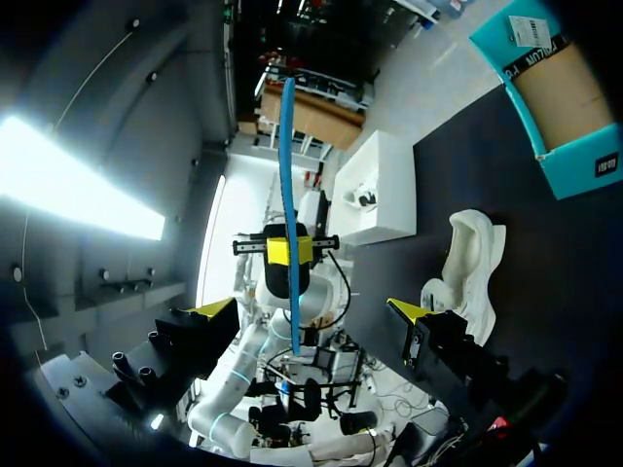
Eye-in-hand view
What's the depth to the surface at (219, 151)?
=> The camera is 464.1 cm from the surface at (219, 151).
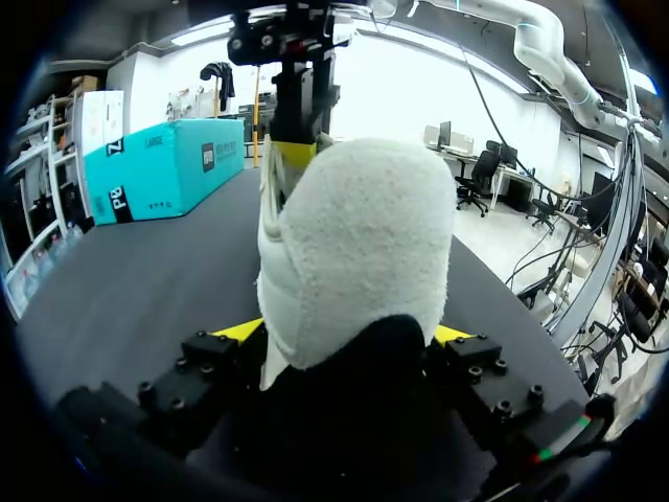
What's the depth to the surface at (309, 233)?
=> The camera is 5.9 cm from the surface at (309, 233).
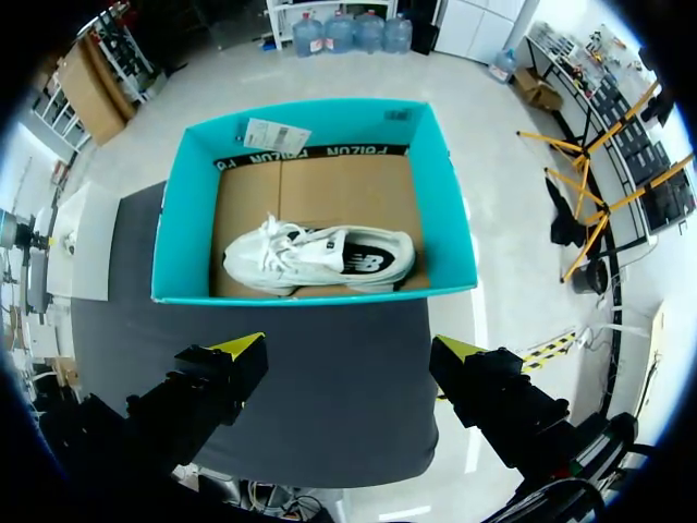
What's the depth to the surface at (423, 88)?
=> The camera is 150.8 cm from the surface at (423, 88).
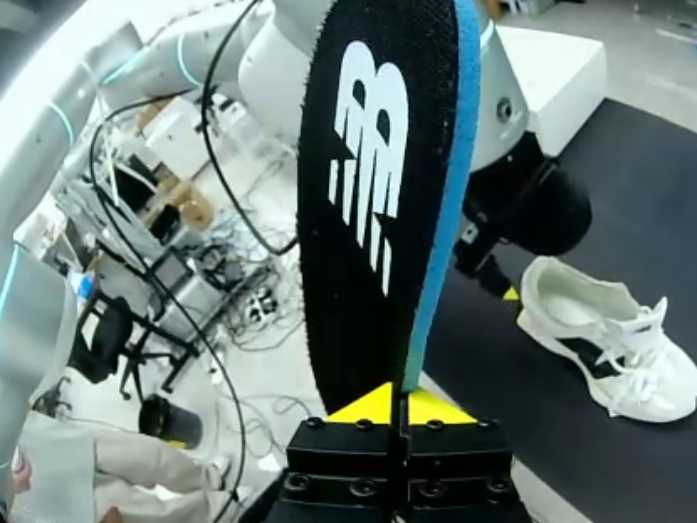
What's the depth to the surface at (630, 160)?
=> The camera is 48.2 cm from the surface at (630, 160).
